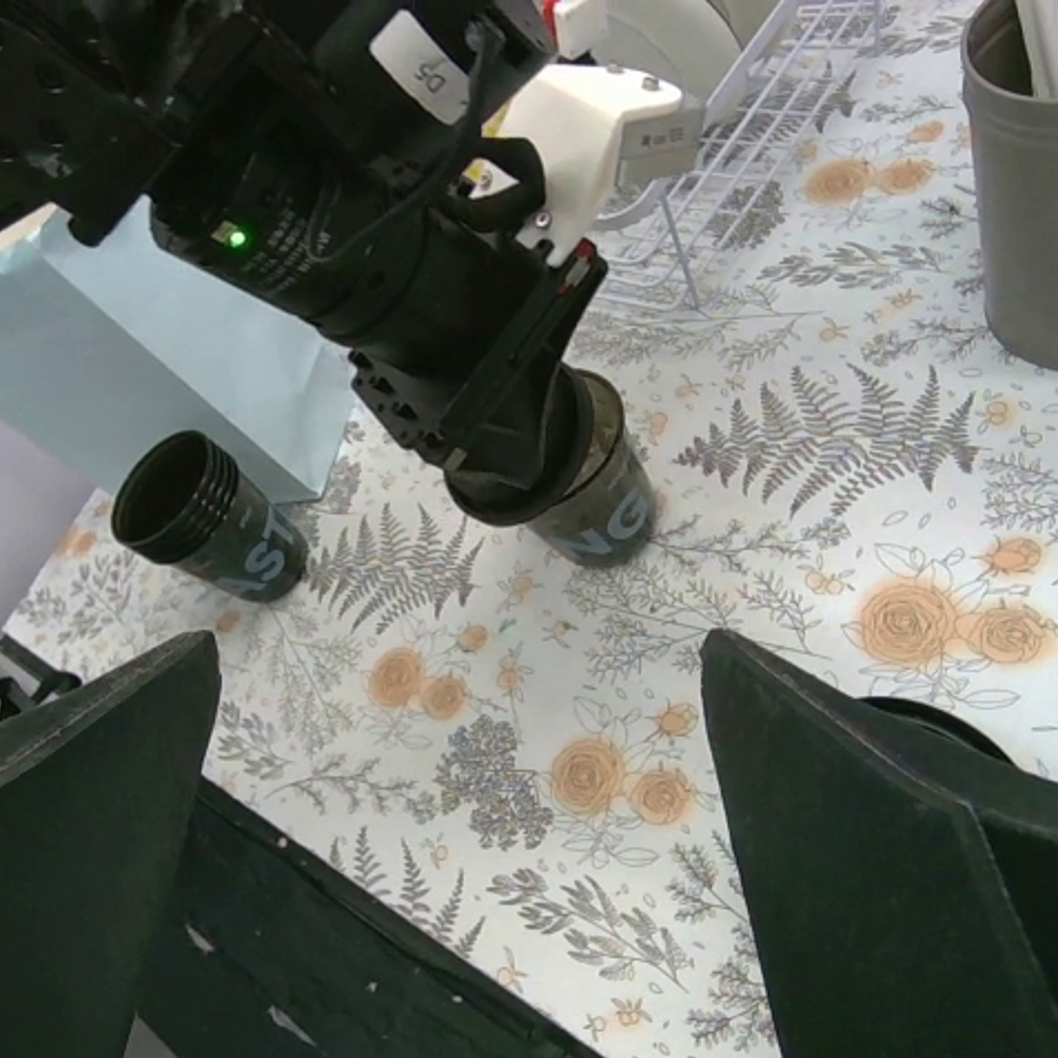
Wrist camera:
Prompt: Left or right: which direction should I push the pale blue paper bag at (105, 349) to close its gap with the photo's centre line? Return JSON.
Response: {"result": "right"}

Prompt: If I pad the canvas so the pale blue paper bag at (105, 349) ends up centred, which side needs no padding, right or left? Return JSON.
Response: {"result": "right"}

